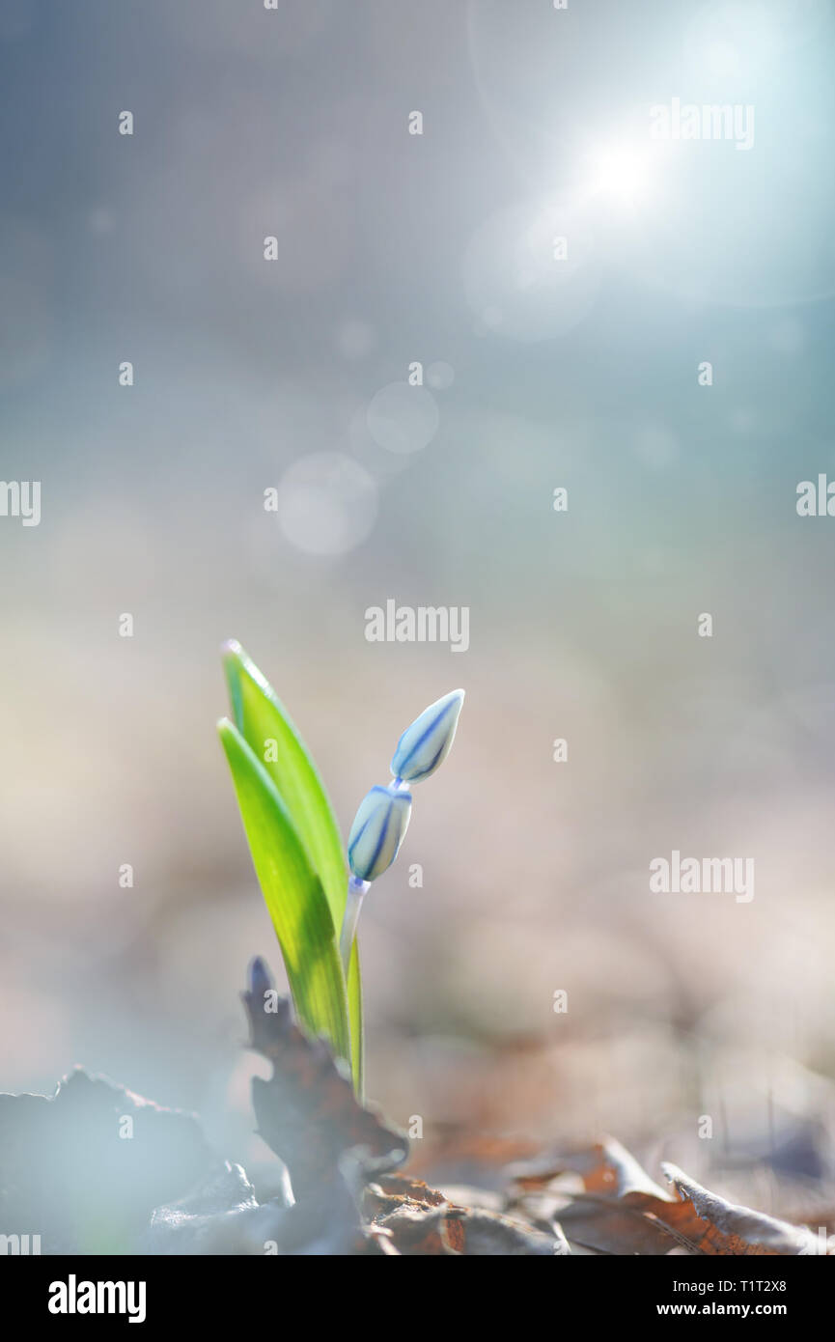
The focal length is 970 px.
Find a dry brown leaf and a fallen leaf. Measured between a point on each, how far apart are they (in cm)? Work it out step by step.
Dry brown leaf: pixel (648, 1208), depth ≈ 12.0 cm
Fallen leaf: pixel (309, 1097), depth ≈ 10.5 cm
Offset in the image plane ≈ 4.5 cm
Depth offset = 12.0 − 10.5 = 1.5 cm
Straight-line distance = √(offset in the image plane² + depth offset²) = √(4.5² + 1.5²) = 4.7 cm
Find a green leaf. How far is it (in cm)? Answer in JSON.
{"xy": [299, 802], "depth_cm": 12.9}
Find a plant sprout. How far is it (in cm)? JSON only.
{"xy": [319, 843], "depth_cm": 12.9}
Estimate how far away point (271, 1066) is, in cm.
10.4
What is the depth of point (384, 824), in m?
0.116
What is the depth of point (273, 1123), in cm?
10.4
